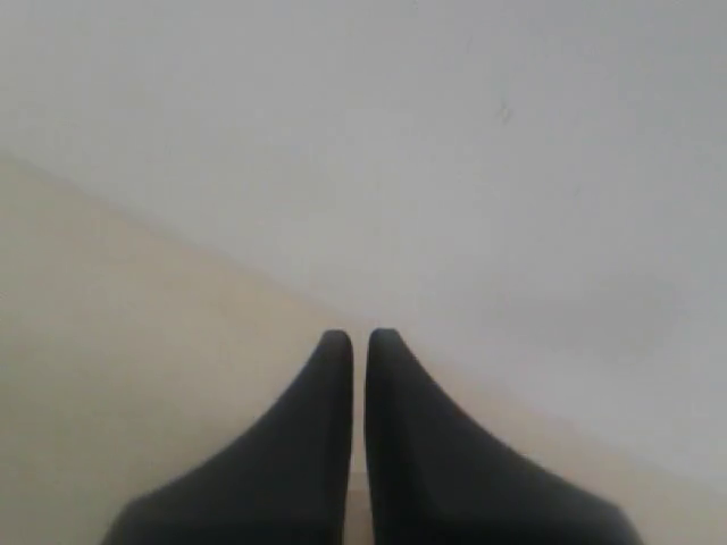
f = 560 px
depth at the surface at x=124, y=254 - 0.560 m
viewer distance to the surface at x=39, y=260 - 0.499 m
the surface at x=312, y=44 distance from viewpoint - 0.538 m
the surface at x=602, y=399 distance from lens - 0.596 m
